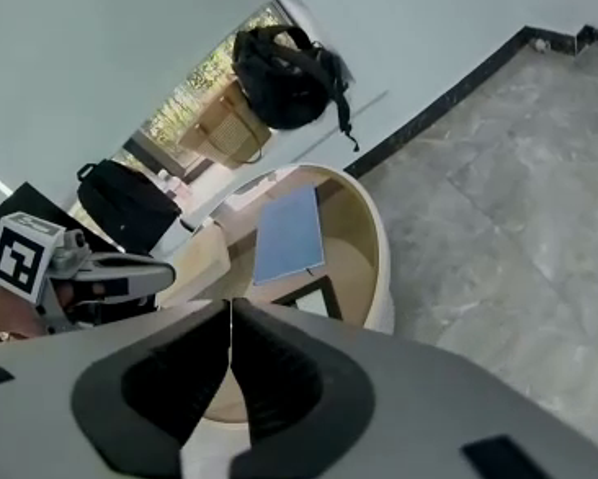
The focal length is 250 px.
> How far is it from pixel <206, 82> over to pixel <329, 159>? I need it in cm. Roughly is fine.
62 centimetres
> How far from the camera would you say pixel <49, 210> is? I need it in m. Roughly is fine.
0.77 metres
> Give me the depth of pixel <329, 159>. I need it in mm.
1002 millimetres
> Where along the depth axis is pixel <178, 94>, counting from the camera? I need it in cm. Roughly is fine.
85 centimetres
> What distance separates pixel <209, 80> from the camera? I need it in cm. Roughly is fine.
84 centimetres
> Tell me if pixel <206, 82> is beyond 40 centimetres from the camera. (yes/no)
yes
